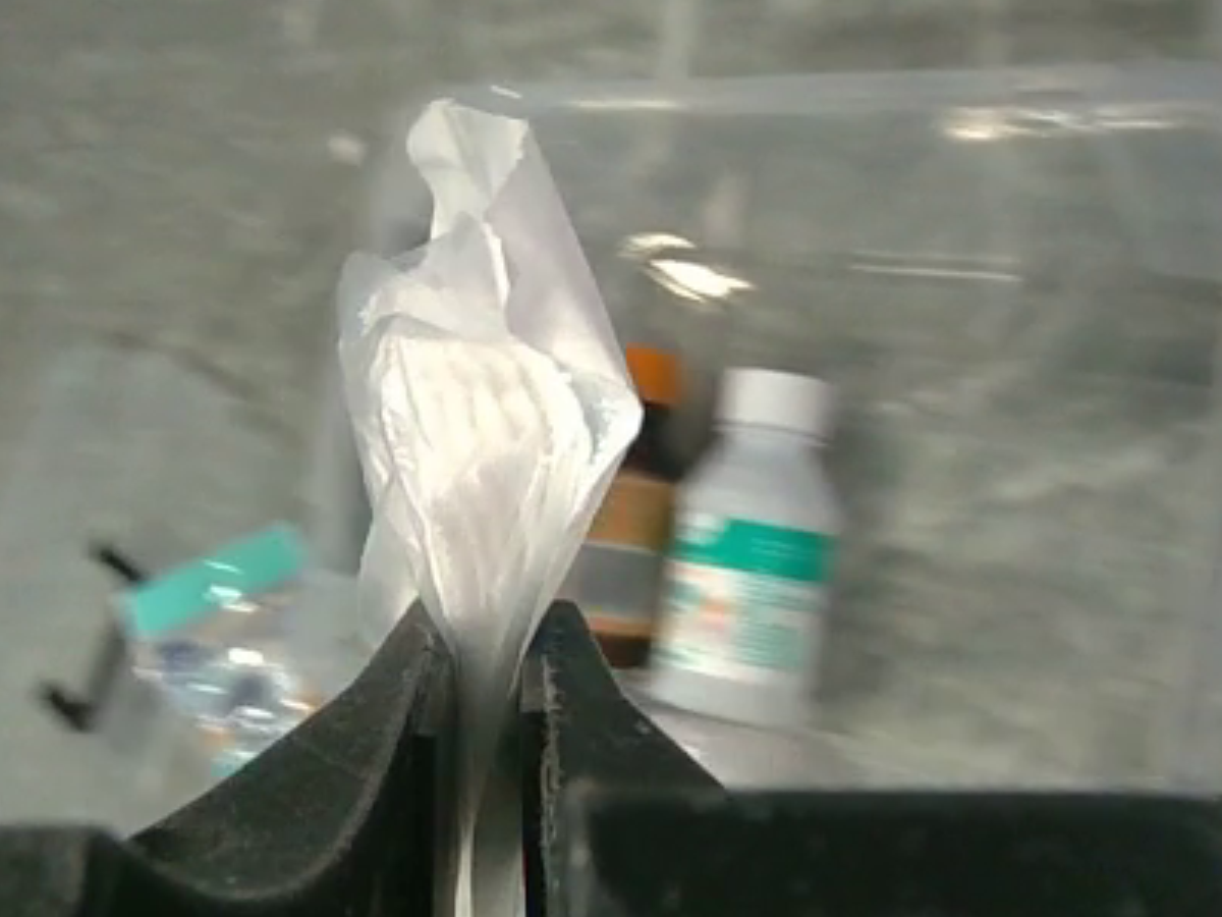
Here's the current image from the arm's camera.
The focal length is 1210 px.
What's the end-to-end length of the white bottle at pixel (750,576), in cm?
10
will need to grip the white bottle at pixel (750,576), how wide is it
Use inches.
2
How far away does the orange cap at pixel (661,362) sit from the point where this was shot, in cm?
37
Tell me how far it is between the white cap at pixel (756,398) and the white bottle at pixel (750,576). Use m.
0.05
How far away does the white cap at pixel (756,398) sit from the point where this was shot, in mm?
348
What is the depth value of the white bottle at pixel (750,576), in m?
0.33
